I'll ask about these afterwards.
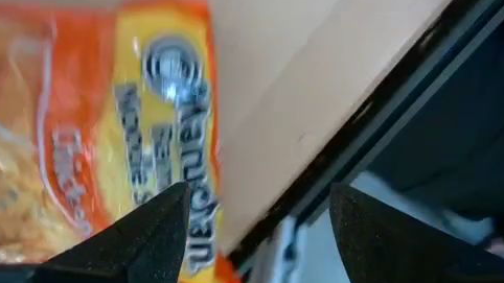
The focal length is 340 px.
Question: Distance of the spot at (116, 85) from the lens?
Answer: 105 millimetres

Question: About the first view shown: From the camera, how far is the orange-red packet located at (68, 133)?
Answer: 105 millimetres

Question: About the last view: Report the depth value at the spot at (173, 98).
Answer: 112 millimetres

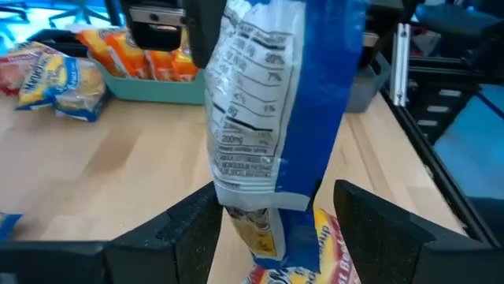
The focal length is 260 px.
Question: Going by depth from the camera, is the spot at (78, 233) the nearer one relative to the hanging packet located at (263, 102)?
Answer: no

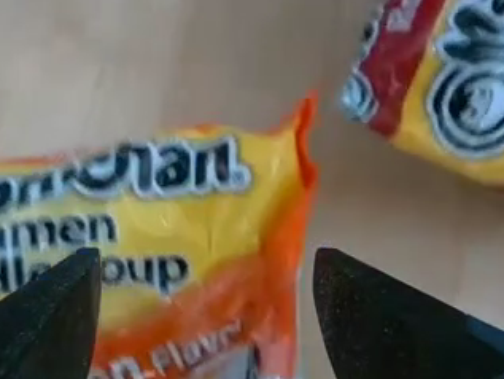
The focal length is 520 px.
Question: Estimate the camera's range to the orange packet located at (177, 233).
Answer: 110 millimetres

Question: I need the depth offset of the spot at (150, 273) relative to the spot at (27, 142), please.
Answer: -31 millimetres

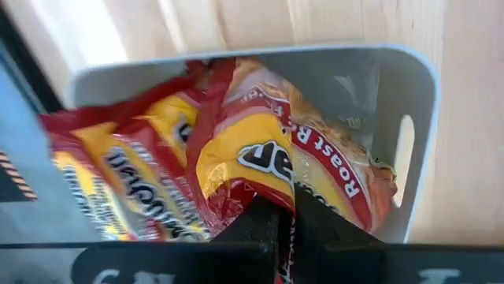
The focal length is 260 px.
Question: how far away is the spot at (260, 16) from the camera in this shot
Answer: 183 millimetres

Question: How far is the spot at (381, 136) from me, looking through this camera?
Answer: 202 millimetres

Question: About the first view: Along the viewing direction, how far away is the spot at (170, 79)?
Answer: 110 millimetres

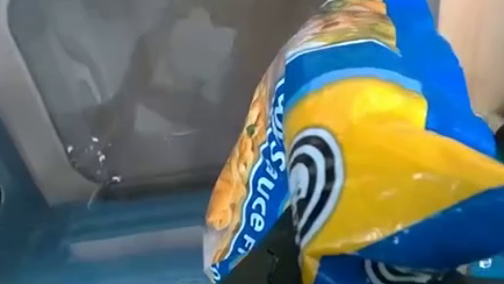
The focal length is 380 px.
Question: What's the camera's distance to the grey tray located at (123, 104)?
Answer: 233 millimetres

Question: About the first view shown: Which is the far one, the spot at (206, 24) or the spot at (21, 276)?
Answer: the spot at (206, 24)

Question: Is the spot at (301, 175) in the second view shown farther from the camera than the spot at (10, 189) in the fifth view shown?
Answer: no

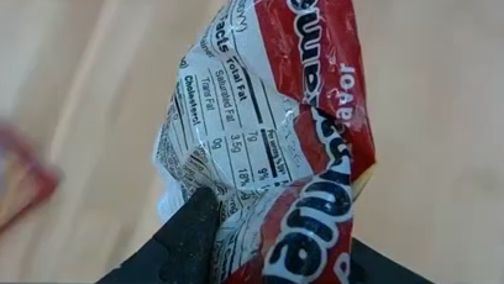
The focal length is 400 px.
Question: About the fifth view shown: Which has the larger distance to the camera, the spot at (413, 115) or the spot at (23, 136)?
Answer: the spot at (23, 136)

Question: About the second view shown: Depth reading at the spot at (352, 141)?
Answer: 400 millimetres

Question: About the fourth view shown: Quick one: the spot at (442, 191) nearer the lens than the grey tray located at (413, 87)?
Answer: no

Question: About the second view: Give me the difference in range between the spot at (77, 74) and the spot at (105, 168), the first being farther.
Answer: 83 millimetres

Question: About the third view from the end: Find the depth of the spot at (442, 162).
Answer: 202 millimetres

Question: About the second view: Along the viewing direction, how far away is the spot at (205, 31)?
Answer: 155 millimetres

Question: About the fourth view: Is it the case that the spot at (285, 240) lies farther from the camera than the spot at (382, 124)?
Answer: no

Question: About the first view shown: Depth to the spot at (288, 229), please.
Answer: 191 millimetres

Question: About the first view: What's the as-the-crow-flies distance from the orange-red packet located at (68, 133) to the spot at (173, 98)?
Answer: 35 millimetres

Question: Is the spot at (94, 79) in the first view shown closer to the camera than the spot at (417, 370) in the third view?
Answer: no

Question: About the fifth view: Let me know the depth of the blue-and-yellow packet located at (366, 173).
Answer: 64 millimetres

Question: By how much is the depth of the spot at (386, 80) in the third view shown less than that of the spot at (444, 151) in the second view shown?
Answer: 1490 millimetres

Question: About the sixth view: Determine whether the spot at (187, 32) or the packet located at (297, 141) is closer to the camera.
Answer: the packet located at (297, 141)

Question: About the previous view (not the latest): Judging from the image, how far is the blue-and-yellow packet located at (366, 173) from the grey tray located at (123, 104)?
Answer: 197 millimetres

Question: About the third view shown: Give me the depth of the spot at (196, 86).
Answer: 152 millimetres

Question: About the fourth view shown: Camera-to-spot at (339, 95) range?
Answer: 196 millimetres

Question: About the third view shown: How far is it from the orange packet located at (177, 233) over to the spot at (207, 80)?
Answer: 60 millimetres

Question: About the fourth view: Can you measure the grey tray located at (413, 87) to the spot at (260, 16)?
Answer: 121 millimetres

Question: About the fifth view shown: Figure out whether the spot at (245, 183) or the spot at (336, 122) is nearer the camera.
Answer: the spot at (336, 122)

